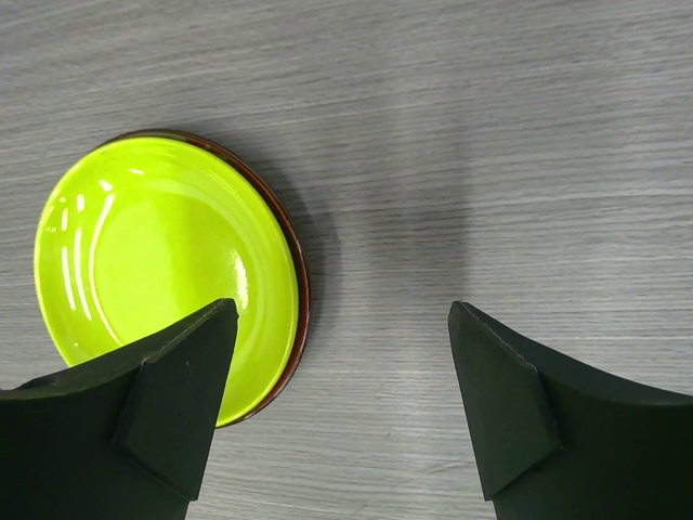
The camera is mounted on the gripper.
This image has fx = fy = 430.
lens-to-point at (162, 34) distance:
0.213 meters.
lens-to-point at (469, 482) distance:
0.218 meters.
the point at (132, 55)–the point at (146, 25) distance:
0.017 meters.
